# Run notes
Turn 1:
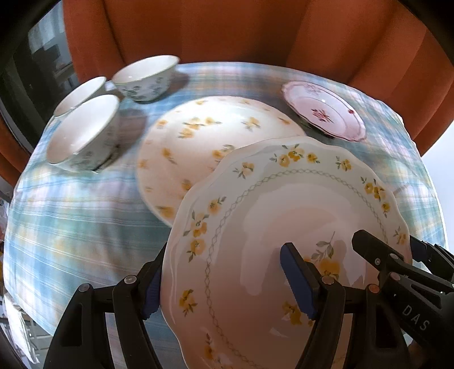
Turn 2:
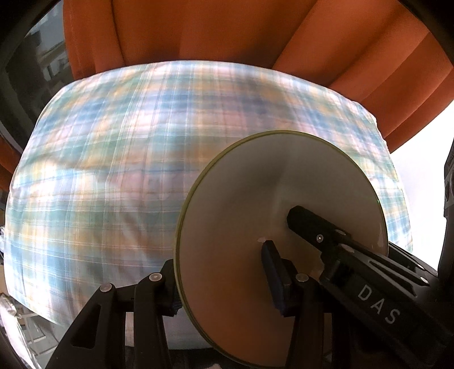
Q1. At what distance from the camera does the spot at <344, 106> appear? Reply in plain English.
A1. Around 17.4 inches.

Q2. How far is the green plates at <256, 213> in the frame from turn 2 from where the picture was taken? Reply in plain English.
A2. Close to 4.6 inches.

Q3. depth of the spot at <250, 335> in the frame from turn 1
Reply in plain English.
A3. I'd say 3.6 inches.

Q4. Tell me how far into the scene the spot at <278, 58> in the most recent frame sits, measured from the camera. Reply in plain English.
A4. I'd estimate 13.9 inches.

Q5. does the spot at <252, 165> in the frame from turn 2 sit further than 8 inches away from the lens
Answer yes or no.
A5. no

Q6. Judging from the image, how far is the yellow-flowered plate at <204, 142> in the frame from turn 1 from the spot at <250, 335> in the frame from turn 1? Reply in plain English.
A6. 8.4 inches

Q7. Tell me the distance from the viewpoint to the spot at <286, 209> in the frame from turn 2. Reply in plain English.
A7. That's 4.9 inches.

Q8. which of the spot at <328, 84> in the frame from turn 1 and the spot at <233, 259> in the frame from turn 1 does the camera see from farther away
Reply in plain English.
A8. the spot at <328, 84> in the frame from turn 1

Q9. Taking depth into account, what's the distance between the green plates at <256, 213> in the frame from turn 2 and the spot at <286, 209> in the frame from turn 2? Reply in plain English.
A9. That's roughly 1.0 inches.

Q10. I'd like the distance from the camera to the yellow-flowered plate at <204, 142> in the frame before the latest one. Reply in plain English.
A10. Looks like 8.6 inches.

